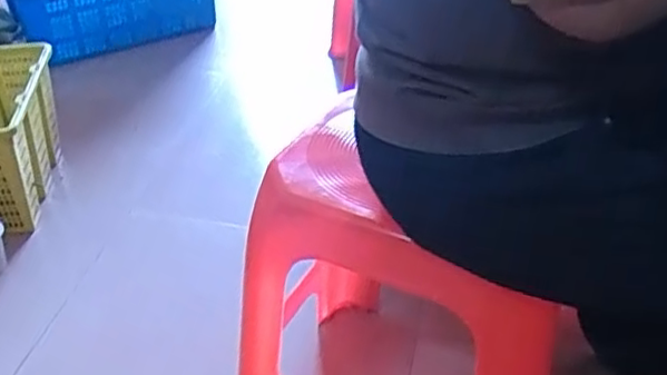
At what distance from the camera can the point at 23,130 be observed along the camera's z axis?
129.4 cm

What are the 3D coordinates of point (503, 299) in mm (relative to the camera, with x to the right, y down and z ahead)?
(144, 96, 624)

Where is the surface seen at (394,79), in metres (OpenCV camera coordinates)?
(0.046, -0.082, 0.556)

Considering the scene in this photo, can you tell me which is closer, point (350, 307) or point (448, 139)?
point (448, 139)

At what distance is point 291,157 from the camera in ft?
2.550

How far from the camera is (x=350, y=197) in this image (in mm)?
710

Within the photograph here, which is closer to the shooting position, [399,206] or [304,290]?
[399,206]

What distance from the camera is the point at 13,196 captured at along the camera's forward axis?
1304 mm

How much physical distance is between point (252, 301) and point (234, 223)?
583 mm

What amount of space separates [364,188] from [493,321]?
17.7 cm

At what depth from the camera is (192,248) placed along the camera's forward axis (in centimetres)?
145.4

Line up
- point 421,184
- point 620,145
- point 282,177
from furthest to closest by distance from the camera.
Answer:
point 282,177
point 421,184
point 620,145

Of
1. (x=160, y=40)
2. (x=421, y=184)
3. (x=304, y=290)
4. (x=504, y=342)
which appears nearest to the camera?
(x=421, y=184)

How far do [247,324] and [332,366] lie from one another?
42.9 cm

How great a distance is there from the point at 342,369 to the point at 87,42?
119.7 centimetres

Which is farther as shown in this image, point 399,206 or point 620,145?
point 399,206

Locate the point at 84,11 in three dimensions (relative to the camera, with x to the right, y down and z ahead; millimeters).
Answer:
(-657, -463, 1889)

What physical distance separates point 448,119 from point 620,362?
0.385 m

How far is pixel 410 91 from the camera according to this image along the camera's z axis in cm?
54.5

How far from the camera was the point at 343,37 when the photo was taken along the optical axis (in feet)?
6.140

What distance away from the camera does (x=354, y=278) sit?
1138 millimetres

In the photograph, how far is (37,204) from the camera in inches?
53.92

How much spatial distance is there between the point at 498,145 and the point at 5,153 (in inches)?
40.23
